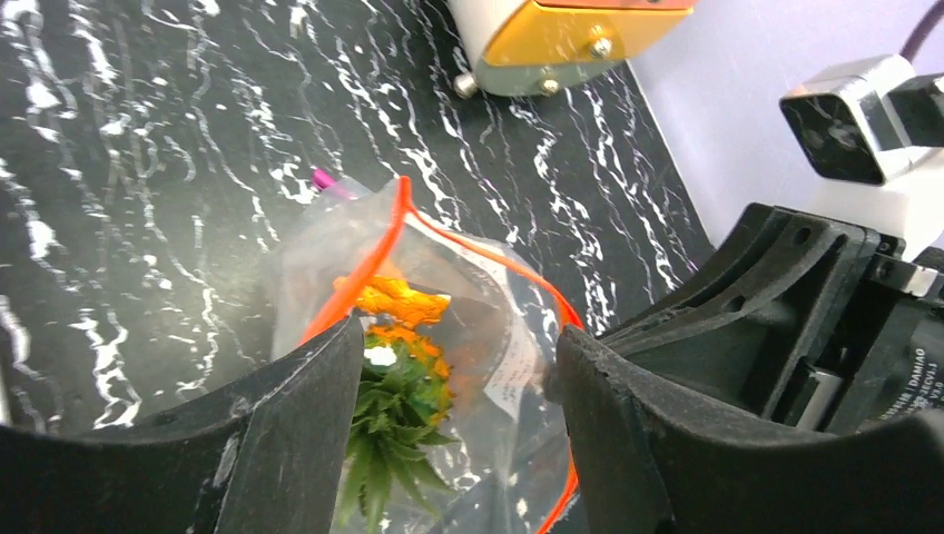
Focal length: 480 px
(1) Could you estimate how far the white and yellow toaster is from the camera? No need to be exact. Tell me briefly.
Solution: It's 43 cm away.
